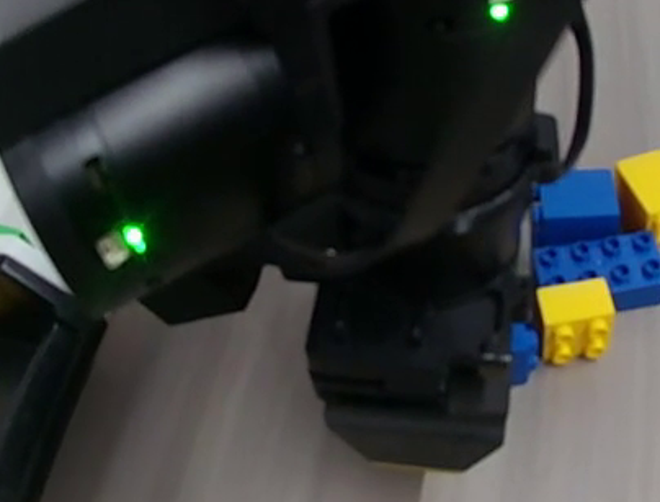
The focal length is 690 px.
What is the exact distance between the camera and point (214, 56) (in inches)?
4.52

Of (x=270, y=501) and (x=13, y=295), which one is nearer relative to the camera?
(x=270, y=501)

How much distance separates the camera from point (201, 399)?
1.095 feet

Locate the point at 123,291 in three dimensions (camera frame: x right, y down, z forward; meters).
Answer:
(-0.038, 0.007, 0.122)

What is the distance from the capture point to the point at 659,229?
305 millimetres

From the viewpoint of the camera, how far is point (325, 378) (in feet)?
0.691

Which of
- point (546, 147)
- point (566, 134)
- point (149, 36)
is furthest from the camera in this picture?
point (566, 134)

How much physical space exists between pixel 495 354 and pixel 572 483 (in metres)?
0.113

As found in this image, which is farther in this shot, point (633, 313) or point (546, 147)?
point (633, 313)

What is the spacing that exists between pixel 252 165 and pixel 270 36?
0.92 inches

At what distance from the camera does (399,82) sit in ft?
0.434

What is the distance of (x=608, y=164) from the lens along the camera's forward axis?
36.6 cm

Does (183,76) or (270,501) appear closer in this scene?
(183,76)

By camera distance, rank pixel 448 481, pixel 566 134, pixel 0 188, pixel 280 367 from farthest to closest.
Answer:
pixel 0 188
pixel 566 134
pixel 280 367
pixel 448 481

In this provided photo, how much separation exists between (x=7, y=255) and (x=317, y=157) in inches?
10.20

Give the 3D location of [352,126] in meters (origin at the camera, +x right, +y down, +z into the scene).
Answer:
(0.005, -0.027, 0.146)

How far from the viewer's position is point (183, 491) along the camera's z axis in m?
0.304

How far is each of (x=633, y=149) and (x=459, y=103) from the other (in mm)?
285

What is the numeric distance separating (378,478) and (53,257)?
0.698 ft

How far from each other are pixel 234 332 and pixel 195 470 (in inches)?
3.07

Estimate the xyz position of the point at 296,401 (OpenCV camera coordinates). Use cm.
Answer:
(-1.6, 7.1, 32.1)

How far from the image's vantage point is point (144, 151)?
0.112m

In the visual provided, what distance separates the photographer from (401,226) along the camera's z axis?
155mm
